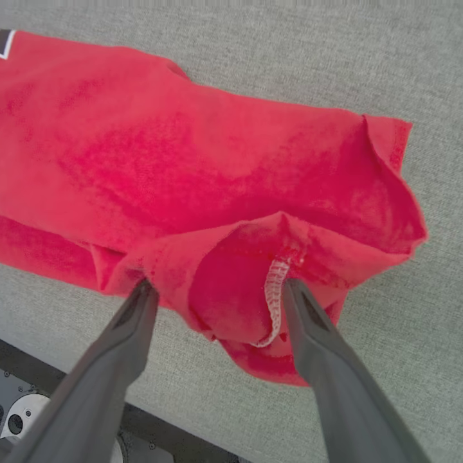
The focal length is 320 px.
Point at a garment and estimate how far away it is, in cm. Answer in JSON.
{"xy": [103, 172], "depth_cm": 14.2}
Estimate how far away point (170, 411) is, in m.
0.17
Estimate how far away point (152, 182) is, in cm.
13.7
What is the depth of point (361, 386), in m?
0.07
